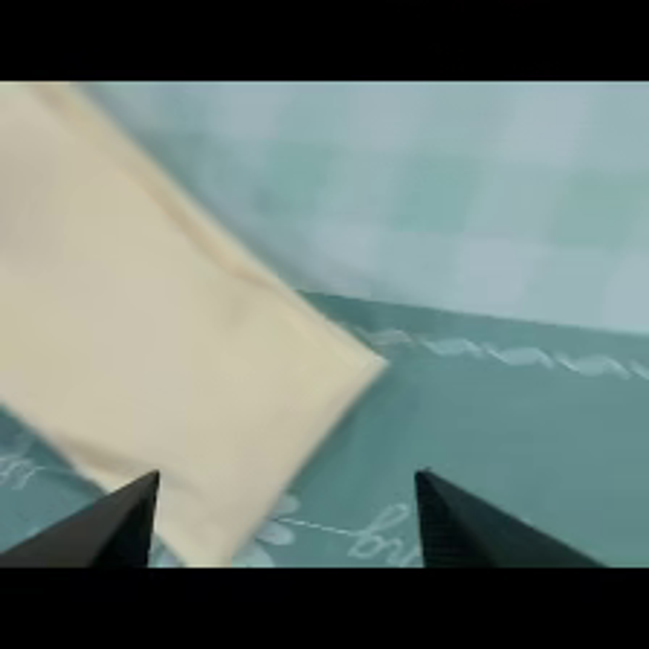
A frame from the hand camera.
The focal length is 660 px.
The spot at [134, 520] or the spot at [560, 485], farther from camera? The spot at [560, 485]
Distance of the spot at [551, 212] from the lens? 334mm
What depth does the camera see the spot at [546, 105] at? 326mm
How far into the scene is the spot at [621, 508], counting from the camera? 342mm
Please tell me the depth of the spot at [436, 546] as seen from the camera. 179mm
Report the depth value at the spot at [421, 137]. 350mm
